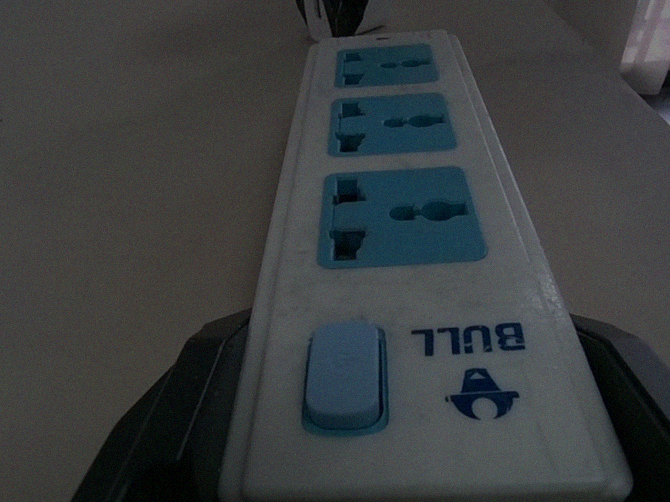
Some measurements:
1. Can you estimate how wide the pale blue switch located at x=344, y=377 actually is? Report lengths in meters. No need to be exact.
0.01m
